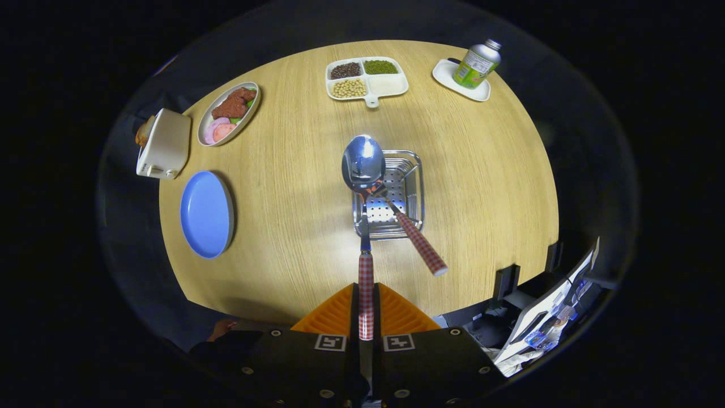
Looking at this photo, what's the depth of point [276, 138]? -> around 29.6 centimeters
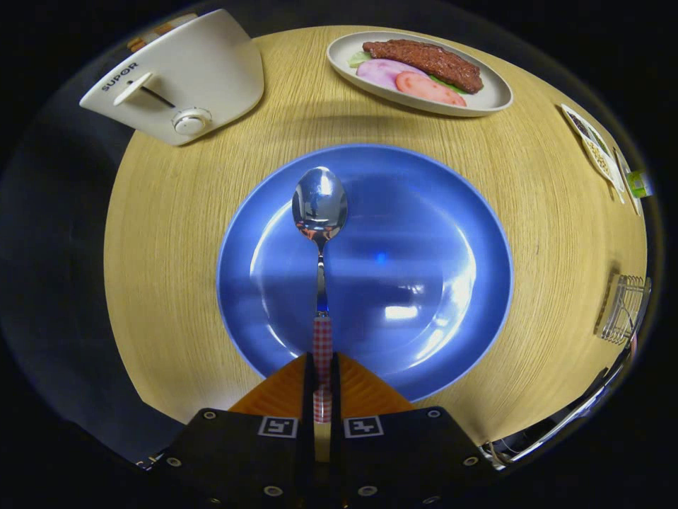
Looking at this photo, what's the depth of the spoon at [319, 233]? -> around 15.9 centimeters
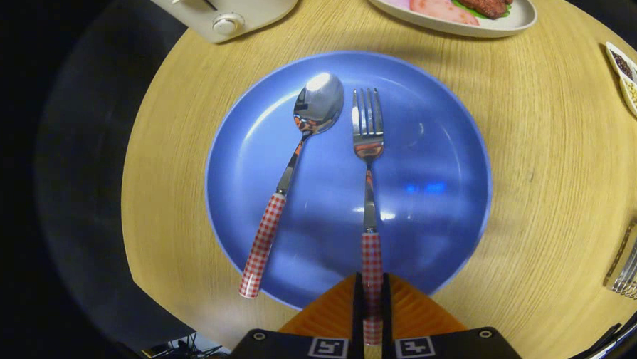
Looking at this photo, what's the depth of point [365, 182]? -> around 16.4 centimeters
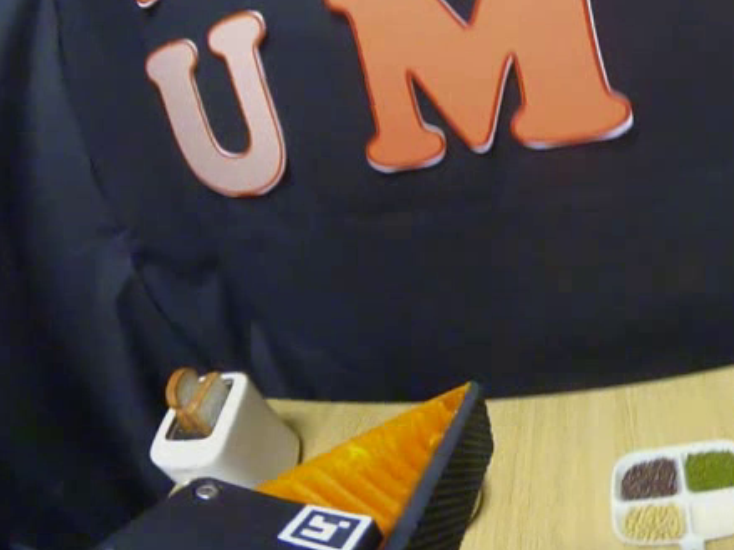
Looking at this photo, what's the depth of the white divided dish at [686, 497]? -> around 45.5 centimeters
